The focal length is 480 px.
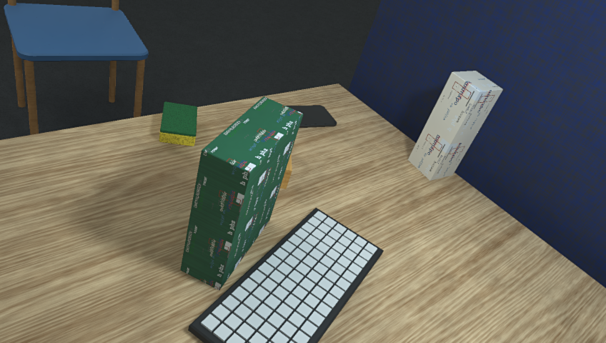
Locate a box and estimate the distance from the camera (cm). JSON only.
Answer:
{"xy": [454, 123], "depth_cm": 89.6}

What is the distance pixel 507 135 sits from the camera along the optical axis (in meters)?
0.980

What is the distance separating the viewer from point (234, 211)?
53.8cm

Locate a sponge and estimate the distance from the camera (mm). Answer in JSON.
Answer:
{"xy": [179, 124], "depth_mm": 835}

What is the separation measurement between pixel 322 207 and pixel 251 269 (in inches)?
8.12

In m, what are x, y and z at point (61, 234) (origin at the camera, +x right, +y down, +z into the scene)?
(-0.316, 0.082, 0.623)

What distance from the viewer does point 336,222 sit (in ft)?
2.497

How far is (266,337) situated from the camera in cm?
56.7

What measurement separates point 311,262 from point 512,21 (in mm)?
623

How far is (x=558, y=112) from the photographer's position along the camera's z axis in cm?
89.6

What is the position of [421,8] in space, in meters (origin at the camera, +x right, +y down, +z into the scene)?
(0.263, -0.361, 1.057)

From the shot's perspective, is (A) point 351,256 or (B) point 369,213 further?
(B) point 369,213

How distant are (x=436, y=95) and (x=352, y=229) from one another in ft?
1.491

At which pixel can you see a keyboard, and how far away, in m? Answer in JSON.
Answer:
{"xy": [291, 286], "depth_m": 0.635}

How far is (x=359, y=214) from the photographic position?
81.9 centimetres

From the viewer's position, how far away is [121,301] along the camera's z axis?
22.45 inches

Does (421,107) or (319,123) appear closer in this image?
(319,123)

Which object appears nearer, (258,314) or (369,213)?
(258,314)

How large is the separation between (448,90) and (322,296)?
0.481 m

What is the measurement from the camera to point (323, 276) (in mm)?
669
